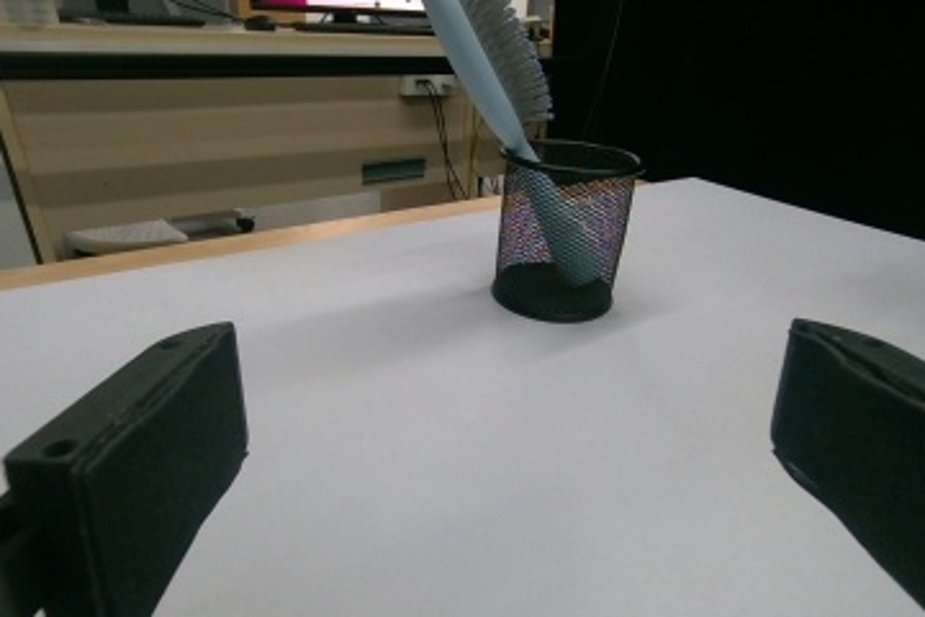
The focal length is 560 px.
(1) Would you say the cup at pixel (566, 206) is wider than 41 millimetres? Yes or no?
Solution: yes
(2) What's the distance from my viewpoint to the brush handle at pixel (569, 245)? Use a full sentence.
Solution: The distance between the lens and the brush handle at pixel (569, 245) is 33.6 centimetres.
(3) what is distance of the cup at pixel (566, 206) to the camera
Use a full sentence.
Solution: In this image, the depth of the cup at pixel (566, 206) is roughly 32.4 centimetres.
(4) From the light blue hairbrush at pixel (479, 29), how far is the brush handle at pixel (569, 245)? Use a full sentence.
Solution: The distance of the light blue hairbrush at pixel (479, 29) from the brush handle at pixel (569, 245) is about 13.0 centimetres.
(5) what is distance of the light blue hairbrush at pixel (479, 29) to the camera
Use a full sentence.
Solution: In this image, the depth of the light blue hairbrush at pixel (479, 29) is roughly 28.6 centimetres.
